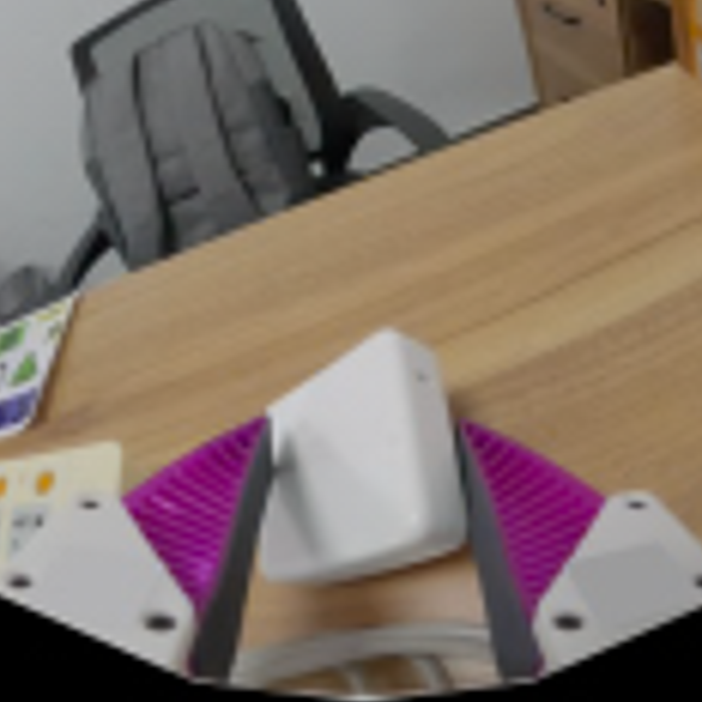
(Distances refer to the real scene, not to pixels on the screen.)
The spot at (x=517, y=3) lies at a distance from the spot at (x=590, y=608) of about 1125mm.
From the camera's viewpoint, the closer of the spot at (x=686, y=111) and the spot at (x=214, y=87) is the spot at (x=686, y=111).
In the real scene, the spot at (x=686, y=111) and the spot at (x=214, y=87) are separated by 616mm, point to point.
